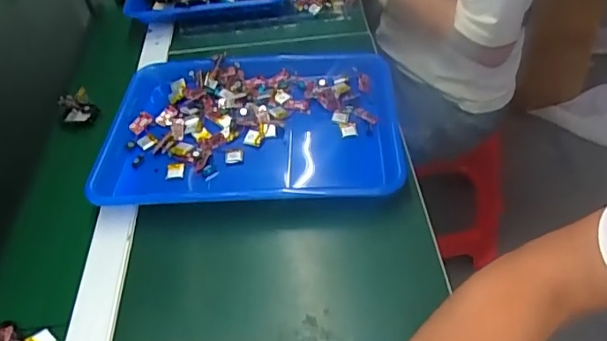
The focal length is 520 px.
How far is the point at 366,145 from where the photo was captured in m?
0.593

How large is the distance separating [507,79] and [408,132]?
197mm

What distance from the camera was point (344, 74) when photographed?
0.686m

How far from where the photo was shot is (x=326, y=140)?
60.5 cm

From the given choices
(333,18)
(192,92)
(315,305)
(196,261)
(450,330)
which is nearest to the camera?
(450,330)

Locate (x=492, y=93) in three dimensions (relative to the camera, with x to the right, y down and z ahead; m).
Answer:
(0.336, -0.136, 0.914)

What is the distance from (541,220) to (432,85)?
0.713 meters

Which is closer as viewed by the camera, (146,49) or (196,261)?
(196,261)

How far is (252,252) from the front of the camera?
0.524 meters

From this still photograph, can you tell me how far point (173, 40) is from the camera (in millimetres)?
801

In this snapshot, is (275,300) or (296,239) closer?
(275,300)

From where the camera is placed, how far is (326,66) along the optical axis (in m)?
0.692

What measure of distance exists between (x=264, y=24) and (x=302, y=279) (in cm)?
45.6

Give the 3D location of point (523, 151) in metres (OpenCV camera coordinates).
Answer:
(0.569, -0.048, 1.329)

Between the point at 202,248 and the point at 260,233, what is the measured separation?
60 millimetres

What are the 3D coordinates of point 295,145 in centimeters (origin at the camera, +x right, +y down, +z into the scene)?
(-0.9, -2.8, 59.6)

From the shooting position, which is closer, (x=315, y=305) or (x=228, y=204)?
(x=315, y=305)

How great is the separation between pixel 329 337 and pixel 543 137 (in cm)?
113.1

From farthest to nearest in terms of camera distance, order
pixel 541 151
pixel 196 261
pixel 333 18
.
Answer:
pixel 541 151 → pixel 333 18 → pixel 196 261

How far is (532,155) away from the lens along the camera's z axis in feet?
4.372

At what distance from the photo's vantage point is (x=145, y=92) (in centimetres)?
71.9

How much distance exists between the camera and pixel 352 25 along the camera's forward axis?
31.55 inches

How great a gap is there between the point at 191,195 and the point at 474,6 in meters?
0.508
